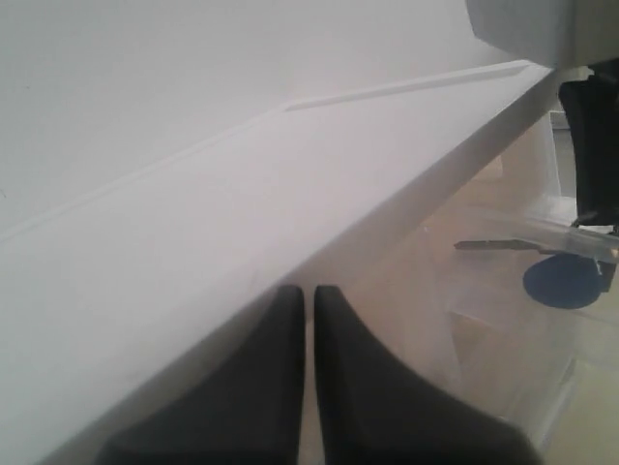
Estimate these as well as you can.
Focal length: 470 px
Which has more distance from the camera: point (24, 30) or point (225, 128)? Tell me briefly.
I'd go with point (225, 128).

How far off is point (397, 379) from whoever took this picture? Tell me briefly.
7.3 centimetres from the camera.

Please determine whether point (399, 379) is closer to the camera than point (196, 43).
Yes

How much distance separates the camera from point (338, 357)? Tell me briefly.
Somewhere near 8.0 centimetres.

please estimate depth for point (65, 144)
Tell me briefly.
Approximately 29.7 centimetres.

